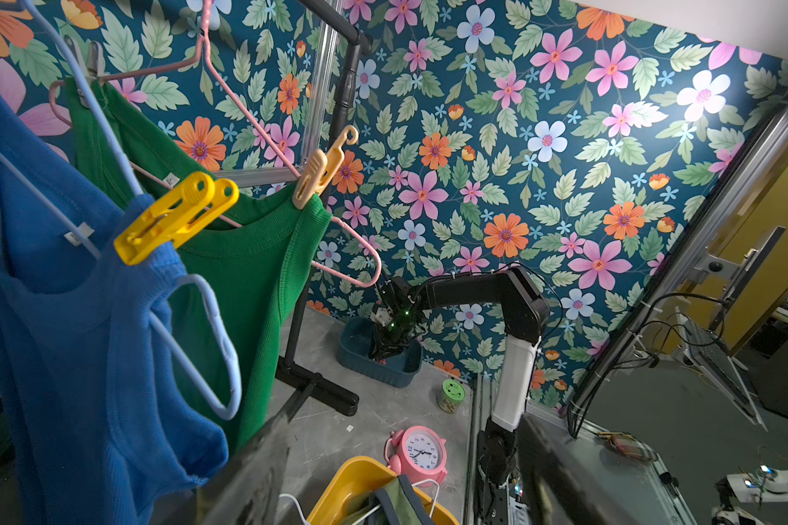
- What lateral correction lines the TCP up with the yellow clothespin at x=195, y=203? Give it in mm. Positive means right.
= -92
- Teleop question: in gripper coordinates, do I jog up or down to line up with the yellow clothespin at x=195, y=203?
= up
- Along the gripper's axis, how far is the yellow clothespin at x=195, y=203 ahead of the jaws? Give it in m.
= 0.063
